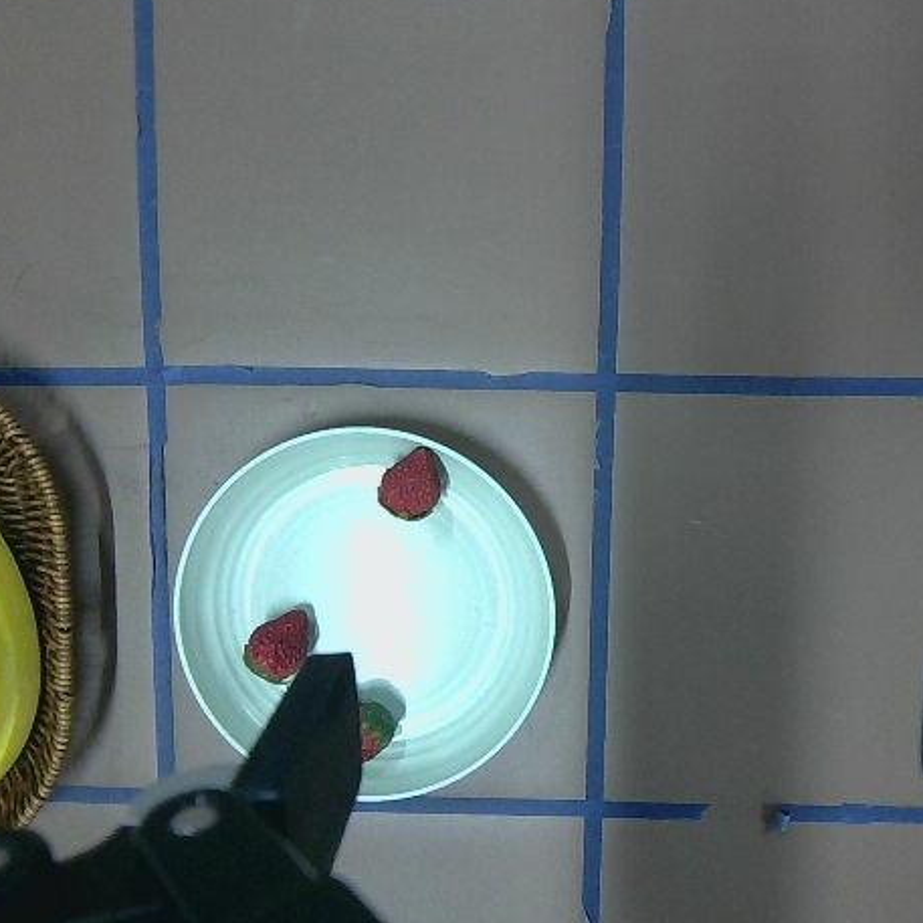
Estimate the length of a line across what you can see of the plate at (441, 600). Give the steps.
Actual span ~ 19.7 cm
Edges: (188, 538), (544, 677)
Span in pixels = sqrt((544 - 188)**2 + (677 - 538)**2) = 382 px
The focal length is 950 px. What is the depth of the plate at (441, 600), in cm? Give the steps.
Depth = focal length * actual span / span in pixels = 950 * 19.7 / 382 = 49.0 cm
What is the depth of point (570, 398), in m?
0.50
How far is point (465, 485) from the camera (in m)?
0.49
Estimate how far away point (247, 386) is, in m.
0.50
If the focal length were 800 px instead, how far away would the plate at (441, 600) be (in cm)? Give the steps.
Depth = focal length * actual span / span in pixels = 800 * 19.7 / 382 = 41.3 cm
